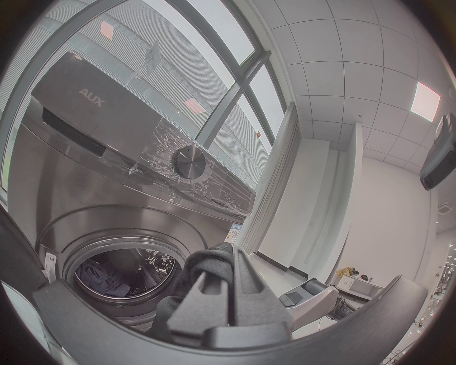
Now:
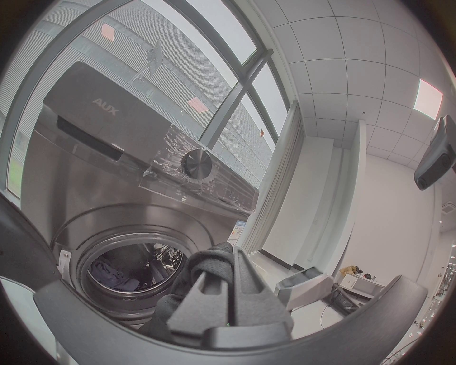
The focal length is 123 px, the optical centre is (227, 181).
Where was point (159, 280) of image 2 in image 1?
[151, 285]
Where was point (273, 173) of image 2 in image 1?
[269, 175]
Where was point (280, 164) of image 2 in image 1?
[276, 166]
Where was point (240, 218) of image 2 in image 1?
[236, 221]
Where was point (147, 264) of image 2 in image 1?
[140, 268]
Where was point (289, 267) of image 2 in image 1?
[285, 269]
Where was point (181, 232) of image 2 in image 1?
[172, 237]
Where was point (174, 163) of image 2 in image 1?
[163, 160]
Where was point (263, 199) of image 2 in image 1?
[258, 202]
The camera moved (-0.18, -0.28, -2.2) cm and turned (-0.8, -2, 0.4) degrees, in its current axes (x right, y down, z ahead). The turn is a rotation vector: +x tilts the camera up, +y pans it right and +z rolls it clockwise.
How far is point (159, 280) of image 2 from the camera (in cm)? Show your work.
Same point in image 1: (151, 285)
Lens distortion: too large to triangulate
Depth: about 37.6 cm
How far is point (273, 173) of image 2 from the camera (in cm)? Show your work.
Same point in image 1: (269, 175)
Lens distortion: small
Without the rotation = (269, 175) rotated by (0.8, 2, -0.4) degrees = (274, 173)
Parallax in x = 274 - 273 = 1 px, too small to triangulate
Depth: about 169.0 cm
